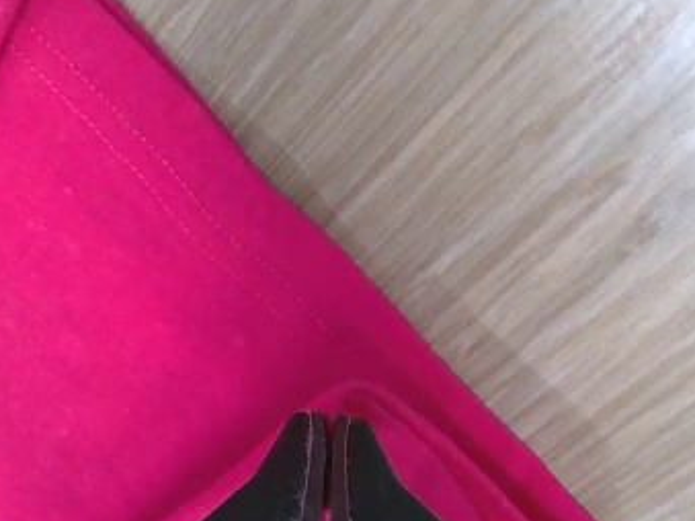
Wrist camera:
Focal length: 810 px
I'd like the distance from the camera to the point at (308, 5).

16.0 cm

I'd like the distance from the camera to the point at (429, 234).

16.7 cm

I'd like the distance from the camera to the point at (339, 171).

16.8 cm

